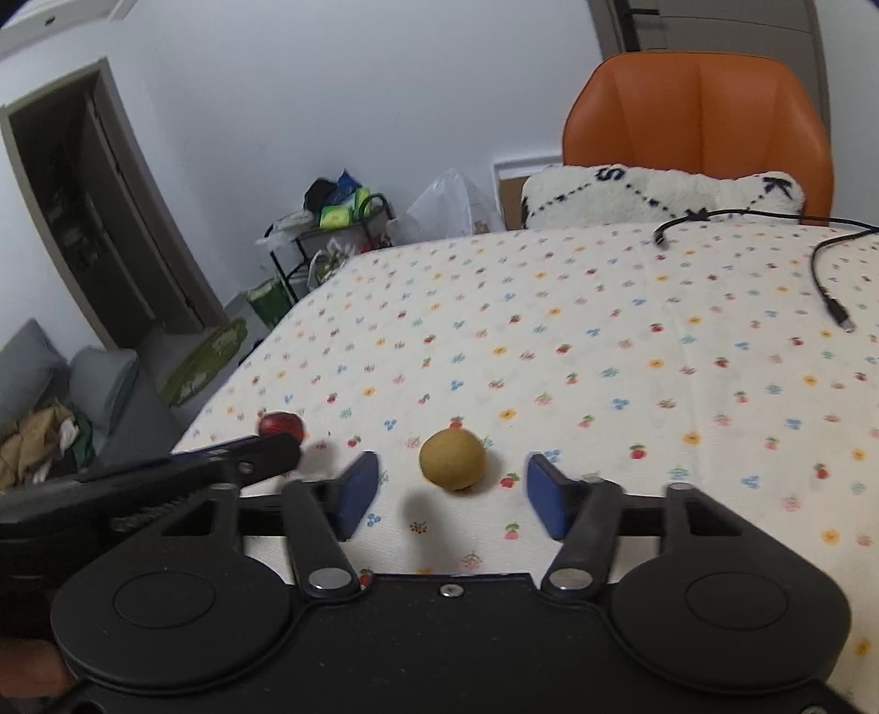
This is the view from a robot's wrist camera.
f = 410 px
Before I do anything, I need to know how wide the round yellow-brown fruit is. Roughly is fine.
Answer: 3 cm
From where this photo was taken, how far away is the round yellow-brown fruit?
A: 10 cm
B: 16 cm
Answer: B
